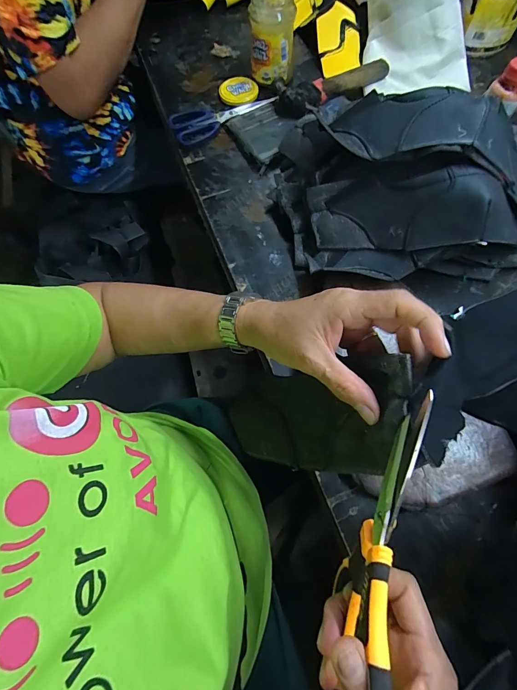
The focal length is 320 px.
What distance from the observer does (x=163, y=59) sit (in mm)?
635

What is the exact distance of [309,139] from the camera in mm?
445

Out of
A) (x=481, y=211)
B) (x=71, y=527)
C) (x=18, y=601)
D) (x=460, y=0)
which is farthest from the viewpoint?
(x=460, y=0)

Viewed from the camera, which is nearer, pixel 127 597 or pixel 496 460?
pixel 127 597

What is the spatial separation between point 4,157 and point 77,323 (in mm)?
1714

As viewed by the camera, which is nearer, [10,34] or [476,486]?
[476,486]

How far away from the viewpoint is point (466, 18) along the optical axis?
0.502 m

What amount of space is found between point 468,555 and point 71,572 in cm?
33.9

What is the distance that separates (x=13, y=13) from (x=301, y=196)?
0.486 metres

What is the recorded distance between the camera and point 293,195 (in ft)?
1.424

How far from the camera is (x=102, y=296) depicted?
342 millimetres

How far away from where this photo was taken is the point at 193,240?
4.746 feet

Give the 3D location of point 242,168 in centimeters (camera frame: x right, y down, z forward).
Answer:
(-2.4, -29.6, 50.5)

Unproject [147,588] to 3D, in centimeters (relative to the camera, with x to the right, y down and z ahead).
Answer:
(-7.2, 15.7, 23.4)

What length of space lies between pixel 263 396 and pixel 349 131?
334 millimetres

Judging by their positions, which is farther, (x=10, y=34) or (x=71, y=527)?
(x=10, y=34)

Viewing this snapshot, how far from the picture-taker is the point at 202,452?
0.402 metres

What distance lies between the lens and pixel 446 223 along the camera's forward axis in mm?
332

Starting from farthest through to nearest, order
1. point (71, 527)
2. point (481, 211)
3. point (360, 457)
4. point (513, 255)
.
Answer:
1. point (513, 255)
2. point (481, 211)
3. point (360, 457)
4. point (71, 527)

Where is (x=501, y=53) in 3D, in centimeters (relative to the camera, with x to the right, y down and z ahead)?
(46.5, -55.8, 54.4)

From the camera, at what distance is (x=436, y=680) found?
19.9cm

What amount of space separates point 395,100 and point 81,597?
511 millimetres

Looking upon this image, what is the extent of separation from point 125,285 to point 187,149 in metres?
0.322
